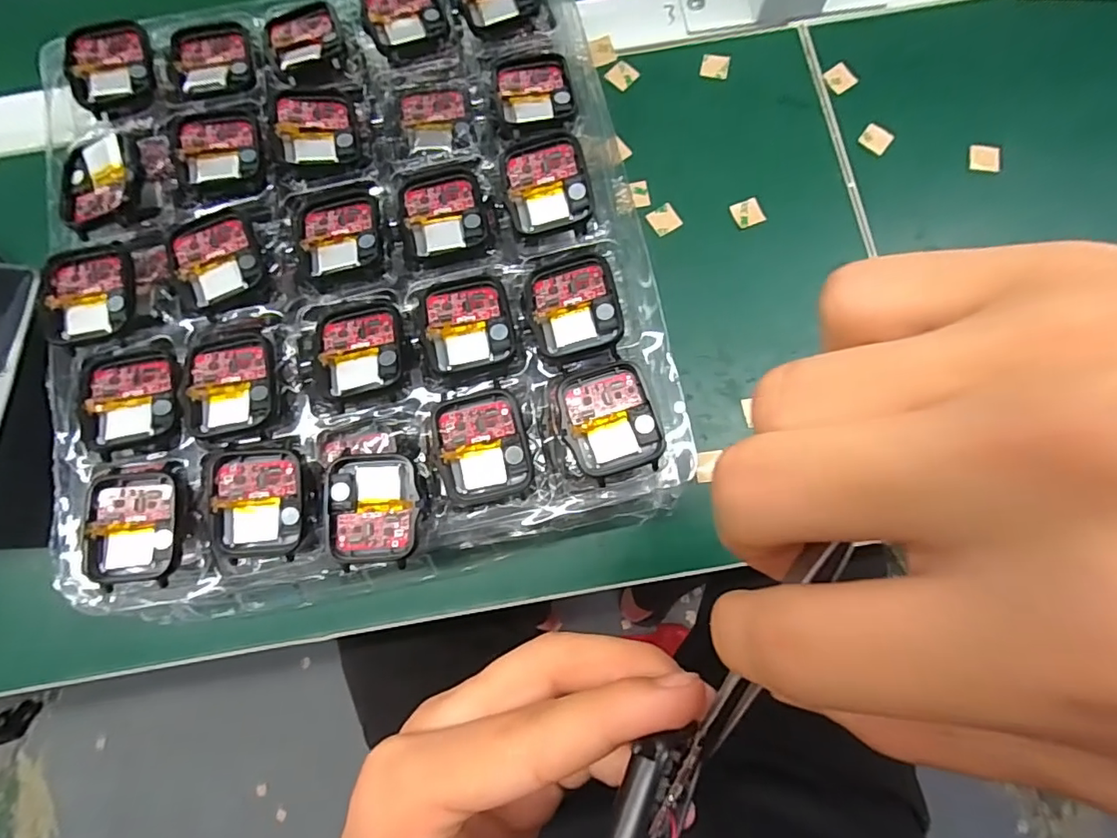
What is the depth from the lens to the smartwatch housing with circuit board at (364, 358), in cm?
23.2
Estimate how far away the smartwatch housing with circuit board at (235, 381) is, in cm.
22.8
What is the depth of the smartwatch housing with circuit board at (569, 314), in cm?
22.8
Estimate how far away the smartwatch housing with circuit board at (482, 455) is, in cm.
22.2
